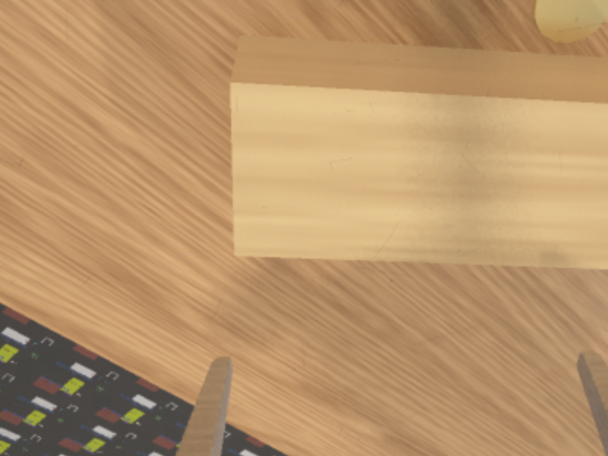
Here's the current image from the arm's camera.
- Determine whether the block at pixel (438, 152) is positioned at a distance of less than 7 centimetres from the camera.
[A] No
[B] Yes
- [A]
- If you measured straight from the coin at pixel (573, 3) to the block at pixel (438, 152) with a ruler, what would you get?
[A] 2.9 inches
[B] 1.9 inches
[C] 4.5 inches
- [B]
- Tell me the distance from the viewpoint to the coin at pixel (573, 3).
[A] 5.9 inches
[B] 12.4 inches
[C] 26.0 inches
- [A]
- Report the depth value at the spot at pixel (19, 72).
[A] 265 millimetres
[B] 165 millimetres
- [B]
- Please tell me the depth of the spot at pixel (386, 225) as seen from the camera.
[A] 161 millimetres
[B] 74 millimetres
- [A]
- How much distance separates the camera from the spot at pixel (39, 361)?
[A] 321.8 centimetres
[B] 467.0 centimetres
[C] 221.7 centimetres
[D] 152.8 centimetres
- [D]
